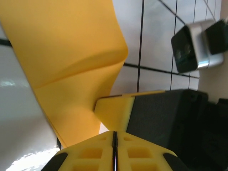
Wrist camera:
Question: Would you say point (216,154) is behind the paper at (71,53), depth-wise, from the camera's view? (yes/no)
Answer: No.

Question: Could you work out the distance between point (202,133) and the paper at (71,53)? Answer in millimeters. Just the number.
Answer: 112

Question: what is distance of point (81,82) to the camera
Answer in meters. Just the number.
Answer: 0.12

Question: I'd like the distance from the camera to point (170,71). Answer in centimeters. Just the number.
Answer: 24

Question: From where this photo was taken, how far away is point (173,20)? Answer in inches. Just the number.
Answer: 9

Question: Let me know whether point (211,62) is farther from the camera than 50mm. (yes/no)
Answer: Yes.

